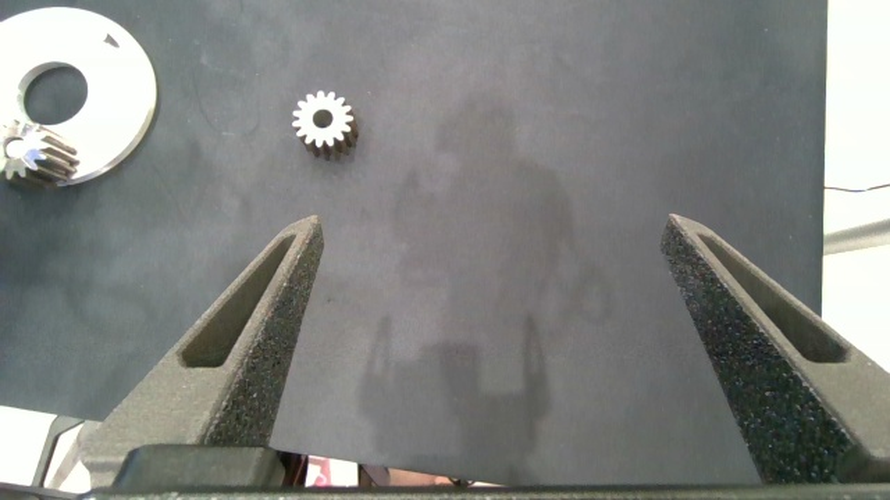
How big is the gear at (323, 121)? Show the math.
Physical size ≈ 4.4 cm
Edges: (306, 100), (347, 149)
Apparent size = √((347 − 306)² + (149 − 100)²) = 64 px
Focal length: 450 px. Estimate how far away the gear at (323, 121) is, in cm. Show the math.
Distance = focal length × physical size / apparent size = 450 × 4.4 / 64 = 30.9 cm
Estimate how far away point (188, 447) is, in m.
0.062
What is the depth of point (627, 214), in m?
0.344
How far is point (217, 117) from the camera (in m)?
0.342
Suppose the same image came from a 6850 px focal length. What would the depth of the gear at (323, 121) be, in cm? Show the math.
Distance = focal length × physical size / apparent size = 6850 × 4.4 / 64 = 470.9 cm
